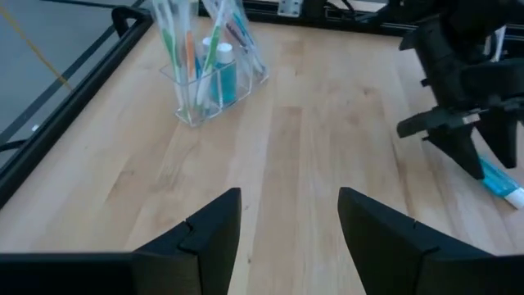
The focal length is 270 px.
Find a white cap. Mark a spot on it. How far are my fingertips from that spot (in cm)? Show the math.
Where the fingertips would meet: at (288, 196), depth ≈ 11.0 cm
White cap: at (224, 49), depth ≈ 36.8 cm
Forward = object depth - fingertip depth = 36.8 - 11.0 = 25.8 cm
Right of the fingertips ≈ -6.5 cm
Down from the fingertips ≈ -15.9 cm
Straight-line distance = sqrt(forward^2 + right^2 + down^2) = sqrt(25.8^2 + (-6.5)^2 + (-15.9)^2) = 31.0 cm
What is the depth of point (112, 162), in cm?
35.6
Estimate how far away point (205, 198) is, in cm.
32.9
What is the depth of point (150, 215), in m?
0.31
